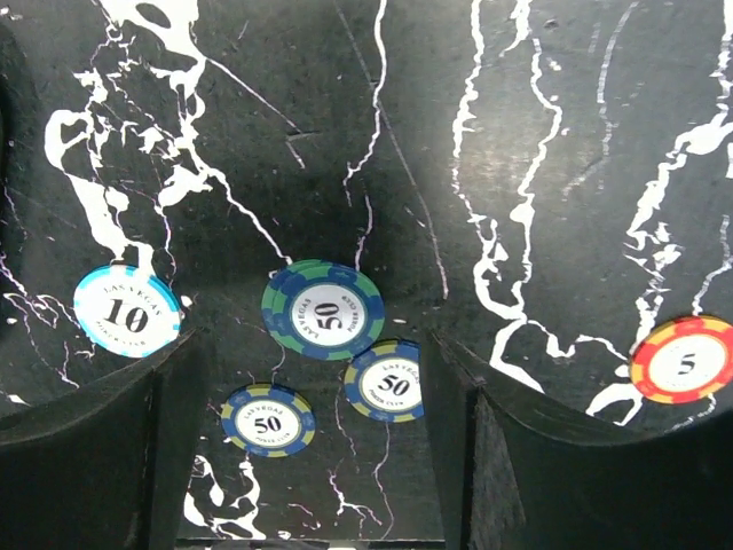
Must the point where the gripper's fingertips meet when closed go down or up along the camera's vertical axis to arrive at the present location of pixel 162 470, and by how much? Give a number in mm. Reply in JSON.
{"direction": "down", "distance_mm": 23}

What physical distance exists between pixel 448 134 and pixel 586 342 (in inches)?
3.83

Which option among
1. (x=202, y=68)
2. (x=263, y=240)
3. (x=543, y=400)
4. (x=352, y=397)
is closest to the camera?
(x=543, y=400)

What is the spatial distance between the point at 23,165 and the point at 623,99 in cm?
18.9

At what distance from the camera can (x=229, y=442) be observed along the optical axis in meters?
0.217

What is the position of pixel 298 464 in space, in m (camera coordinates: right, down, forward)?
(-0.031, 0.087, 0.224)

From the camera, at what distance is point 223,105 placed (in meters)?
0.148

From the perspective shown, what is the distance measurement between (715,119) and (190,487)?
0.252 metres

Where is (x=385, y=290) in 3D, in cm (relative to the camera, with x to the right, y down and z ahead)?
(0.6, 0.6, 18.0)

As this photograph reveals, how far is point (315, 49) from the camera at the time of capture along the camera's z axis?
14.2 centimetres

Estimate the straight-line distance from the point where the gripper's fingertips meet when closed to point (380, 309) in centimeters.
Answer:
3.7

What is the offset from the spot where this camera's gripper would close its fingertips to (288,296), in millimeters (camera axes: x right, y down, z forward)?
(-12, -12, 26)

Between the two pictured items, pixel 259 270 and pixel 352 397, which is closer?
pixel 259 270

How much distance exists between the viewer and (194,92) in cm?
14.6

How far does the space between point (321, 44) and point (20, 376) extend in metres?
0.181

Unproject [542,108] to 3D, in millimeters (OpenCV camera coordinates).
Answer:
(52, -49, 150)

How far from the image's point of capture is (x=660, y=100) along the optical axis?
15.0 cm

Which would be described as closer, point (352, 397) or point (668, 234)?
point (668, 234)

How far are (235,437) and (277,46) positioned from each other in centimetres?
15.7

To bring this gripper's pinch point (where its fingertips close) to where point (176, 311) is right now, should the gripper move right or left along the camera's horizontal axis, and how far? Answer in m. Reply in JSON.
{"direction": "left", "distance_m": 0.055}

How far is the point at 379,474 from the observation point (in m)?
0.227

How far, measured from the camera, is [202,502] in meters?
0.238

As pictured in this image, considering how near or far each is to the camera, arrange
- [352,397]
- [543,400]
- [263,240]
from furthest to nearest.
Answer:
1. [352,397]
2. [263,240]
3. [543,400]

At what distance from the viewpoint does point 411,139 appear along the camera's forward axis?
0.505 ft

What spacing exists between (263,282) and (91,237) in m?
0.062

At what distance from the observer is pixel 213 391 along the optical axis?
0.667ft
